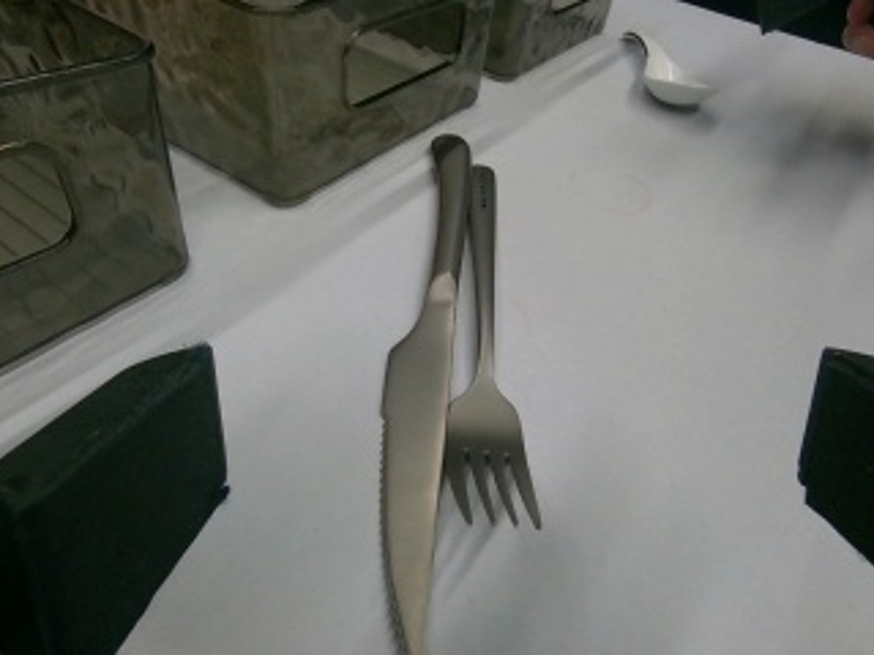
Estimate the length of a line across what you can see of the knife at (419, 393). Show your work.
True size ≈ 2.0 cm
Opposite edges: (386, 390), (449, 396)
Size in the image = sqrt((449 - 386)^2 + (396 - 390)^2) = 63 px
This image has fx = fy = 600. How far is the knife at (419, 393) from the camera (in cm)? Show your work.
Distance from the camera = focal length * true size / size in the image = 600 * 2.0 / 63 = 19.0 cm
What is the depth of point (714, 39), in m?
0.465
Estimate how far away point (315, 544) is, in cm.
15.2
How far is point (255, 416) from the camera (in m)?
0.176
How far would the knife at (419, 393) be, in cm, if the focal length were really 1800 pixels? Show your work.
Distance from the camera = focal length * true size / size in the image = 1800 * 2.0 / 63 = 57.1 cm
